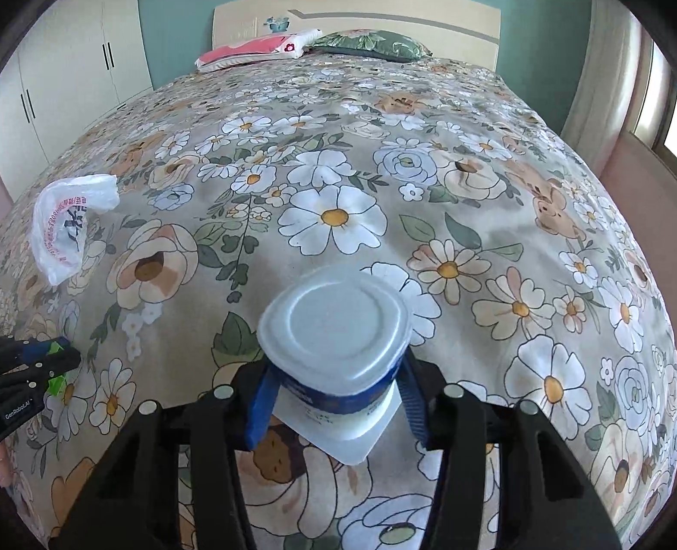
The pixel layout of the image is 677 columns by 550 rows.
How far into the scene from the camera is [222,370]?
128 mm

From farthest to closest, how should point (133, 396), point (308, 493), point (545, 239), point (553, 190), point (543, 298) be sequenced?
point (553, 190) > point (545, 239) > point (543, 298) > point (133, 396) > point (308, 493)

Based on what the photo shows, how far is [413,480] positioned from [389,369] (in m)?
0.068

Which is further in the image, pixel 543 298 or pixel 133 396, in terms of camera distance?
pixel 543 298

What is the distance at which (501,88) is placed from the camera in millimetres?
727

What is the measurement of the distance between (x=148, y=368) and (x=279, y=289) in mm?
101

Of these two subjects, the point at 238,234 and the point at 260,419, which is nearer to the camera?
the point at 260,419

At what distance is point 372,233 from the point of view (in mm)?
192

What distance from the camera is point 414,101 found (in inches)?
16.85

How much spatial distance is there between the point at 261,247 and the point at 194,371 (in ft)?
0.313

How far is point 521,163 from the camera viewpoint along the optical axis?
0.919ft

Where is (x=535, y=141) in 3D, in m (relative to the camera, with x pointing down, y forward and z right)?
(-0.258, 0.354, 0.378)

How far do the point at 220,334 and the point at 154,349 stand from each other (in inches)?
1.95

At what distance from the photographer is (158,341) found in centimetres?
13.7

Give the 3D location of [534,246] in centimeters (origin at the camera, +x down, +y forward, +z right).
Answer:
(-2.5, 18.2, 16.9)

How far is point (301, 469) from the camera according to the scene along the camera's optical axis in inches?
3.73

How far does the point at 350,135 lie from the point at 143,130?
51.7cm

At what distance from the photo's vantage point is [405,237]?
190 mm

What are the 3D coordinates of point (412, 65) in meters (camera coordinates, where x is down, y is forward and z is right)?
(-0.858, 0.803, 0.305)

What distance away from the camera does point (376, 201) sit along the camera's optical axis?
21.3 centimetres

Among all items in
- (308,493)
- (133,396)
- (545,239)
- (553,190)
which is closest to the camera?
(308,493)

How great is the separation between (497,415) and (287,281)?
0.136 metres

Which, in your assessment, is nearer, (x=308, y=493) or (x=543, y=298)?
(x=308, y=493)
